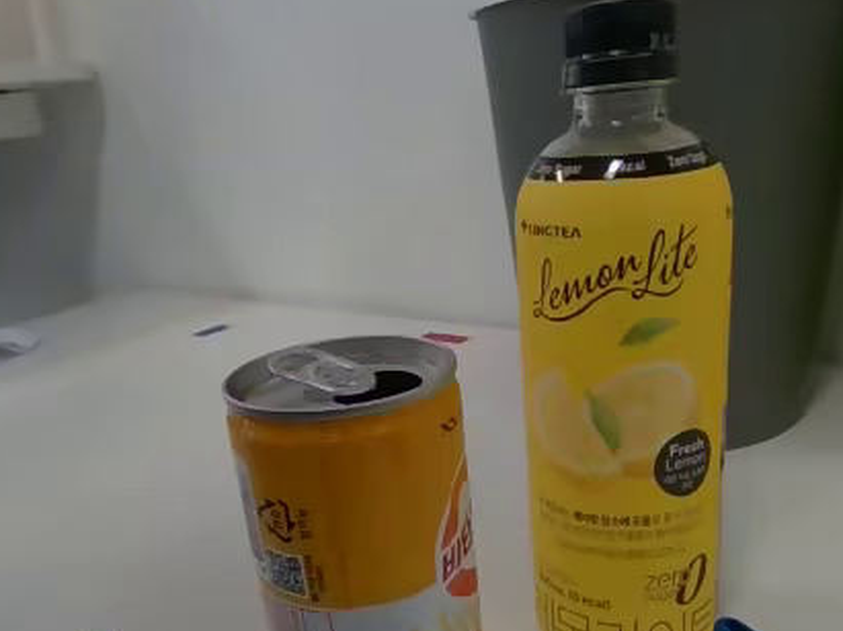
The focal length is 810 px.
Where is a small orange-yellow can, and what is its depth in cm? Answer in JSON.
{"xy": [366, 601], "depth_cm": 17.1}
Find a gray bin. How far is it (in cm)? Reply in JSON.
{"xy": [790, 160], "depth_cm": 36.1}
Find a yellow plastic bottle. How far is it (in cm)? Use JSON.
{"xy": [626, 400], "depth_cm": 23.1}
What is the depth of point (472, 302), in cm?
71.3
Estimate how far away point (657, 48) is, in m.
0.214
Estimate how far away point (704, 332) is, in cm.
22.7
